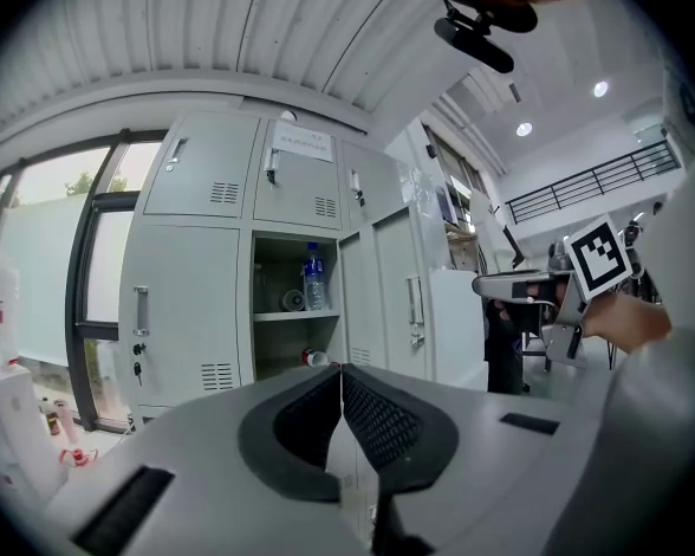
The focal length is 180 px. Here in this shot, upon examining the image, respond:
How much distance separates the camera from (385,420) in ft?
0.206

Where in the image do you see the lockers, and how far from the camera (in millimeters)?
(188,293), 312 millimeters

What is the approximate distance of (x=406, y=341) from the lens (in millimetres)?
347

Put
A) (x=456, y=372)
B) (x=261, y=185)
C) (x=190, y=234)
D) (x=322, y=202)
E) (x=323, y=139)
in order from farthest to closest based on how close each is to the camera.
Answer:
(x=456, y=372), (x=323, y=139), (x=322, y=202), (x=261, y=185), (x=190, y=234)

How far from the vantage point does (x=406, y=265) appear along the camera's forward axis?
1.180ft

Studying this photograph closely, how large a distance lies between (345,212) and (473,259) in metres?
1.396

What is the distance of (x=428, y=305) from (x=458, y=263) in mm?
1390

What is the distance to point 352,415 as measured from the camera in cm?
8.5

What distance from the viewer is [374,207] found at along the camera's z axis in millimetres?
633

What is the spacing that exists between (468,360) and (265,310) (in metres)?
0.959

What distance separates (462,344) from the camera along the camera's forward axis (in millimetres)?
710

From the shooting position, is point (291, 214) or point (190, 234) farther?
point (291, 214)

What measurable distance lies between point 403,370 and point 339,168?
2.158 feet

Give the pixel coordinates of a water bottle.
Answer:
(313, 277)

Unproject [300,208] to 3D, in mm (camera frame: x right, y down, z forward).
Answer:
(-134, -201, 486)

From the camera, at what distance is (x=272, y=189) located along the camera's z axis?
1.481ft

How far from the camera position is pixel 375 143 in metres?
1.494

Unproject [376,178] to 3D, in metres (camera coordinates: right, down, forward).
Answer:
(0.122, -0.412, 0.676)

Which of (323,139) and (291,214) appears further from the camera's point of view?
(323,139)
